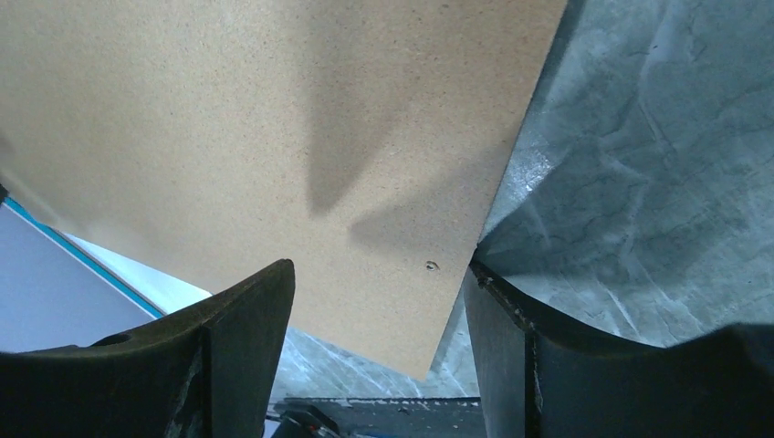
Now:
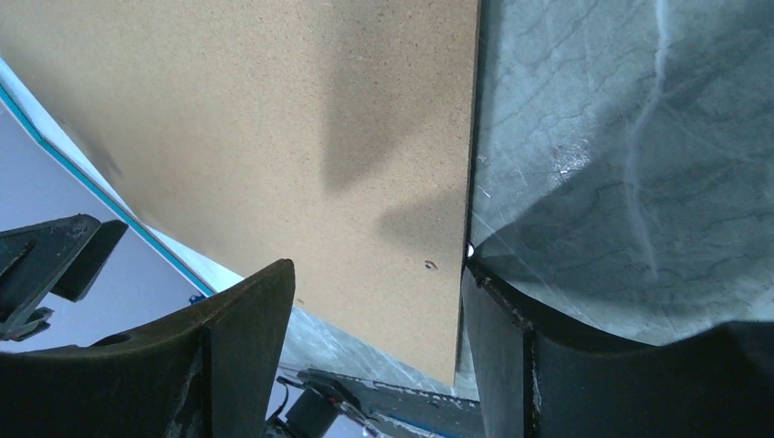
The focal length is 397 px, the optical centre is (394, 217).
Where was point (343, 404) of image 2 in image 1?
[321, 430]
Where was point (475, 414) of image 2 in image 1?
[442, 414]
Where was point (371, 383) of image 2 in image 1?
[345, 401]
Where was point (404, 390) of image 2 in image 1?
[376, 401]
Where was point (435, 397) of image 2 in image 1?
[404, 402]
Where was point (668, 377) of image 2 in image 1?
on the gripper
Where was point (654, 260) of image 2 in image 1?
[544, 228]
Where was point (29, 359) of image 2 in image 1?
on the gripper
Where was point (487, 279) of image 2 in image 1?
on the gripper
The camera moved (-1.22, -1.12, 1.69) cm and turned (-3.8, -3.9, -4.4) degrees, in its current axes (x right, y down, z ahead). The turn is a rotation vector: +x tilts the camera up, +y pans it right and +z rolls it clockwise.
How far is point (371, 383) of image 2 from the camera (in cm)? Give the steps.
Match in image 1: (345, 401)
Lens distortion: small
Corrected for the turn = (345, 401) rotated by (3.8, 3.9, 4.4) degrees = (361, 366)
Parallax in y = 366 - 383 = -17 px
Pixels from centre = 366 - 217 = 149 px
Depth = (focal length * move down - pixels from centre * move ahead) / parallax = (397 * (-1.12) - 149 * 1.69) / (-17) = (-444.64 - 251.81) / (-17) = -696.45 / (-17) = 41.0 cm
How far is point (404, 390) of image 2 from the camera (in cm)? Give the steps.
Match in image 1: (376, 401)
Lens distortion: small
Corrected for the turn = (376, 401) rotated by (3.8, 3.9, 4.4) degrees = (390, 369)
Parallax in y = 369 - 390 = -21 px
Pixels from centre = 369 - 217 = 152 px
Depth = (focal length * move down - pixels from centre * move ahead) / parallax = (397 * (-1.12) - 152 * 1.69) / (-21) = (-444.64 - 256.88) / (-21) = -701.52 / (-21) = 33.4 cm
